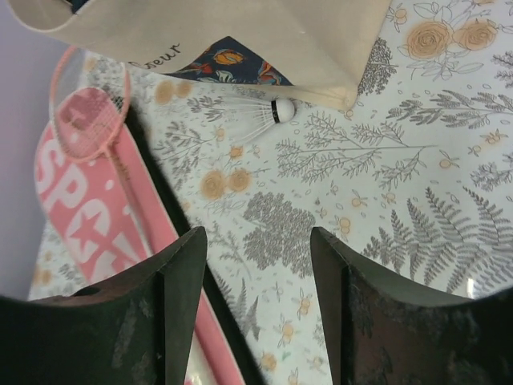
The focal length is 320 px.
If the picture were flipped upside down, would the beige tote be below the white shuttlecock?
Yes
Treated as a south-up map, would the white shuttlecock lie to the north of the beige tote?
Yes
